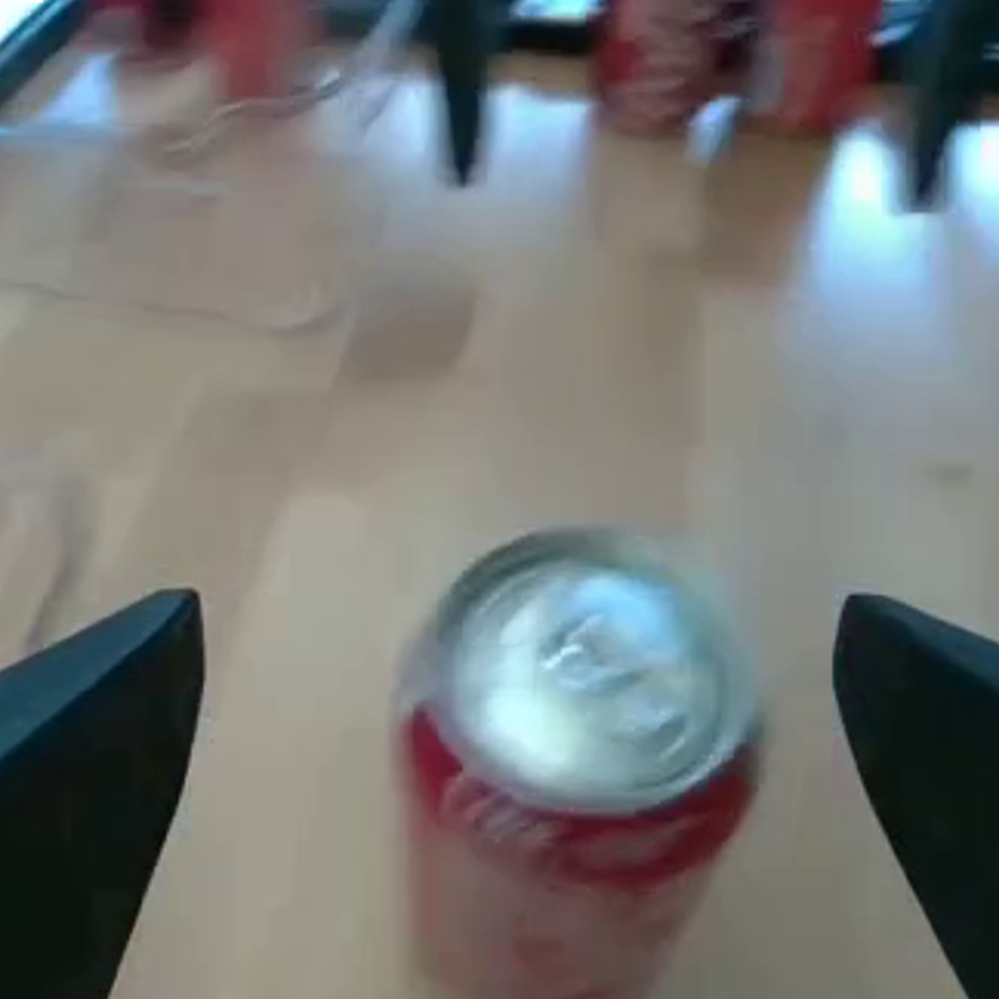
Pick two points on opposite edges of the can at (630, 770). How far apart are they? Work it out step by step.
Physical size ≈ 5.9 cm
Edges: (402, 770), (760, 770)
Size in the image = 760 - 402 = 358 px
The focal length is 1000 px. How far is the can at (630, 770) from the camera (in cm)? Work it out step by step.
Distance = focal length * physical size / size in the image = 1000 * 5.9 / 358 = 16.5 cm
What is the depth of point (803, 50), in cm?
47.4
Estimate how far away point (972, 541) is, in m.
0.33
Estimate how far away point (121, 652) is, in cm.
8.8
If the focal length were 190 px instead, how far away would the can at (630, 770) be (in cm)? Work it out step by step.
Distance = focal length * physical size / size in the image = 190 * 5.9 / 358 = 3.1 cm
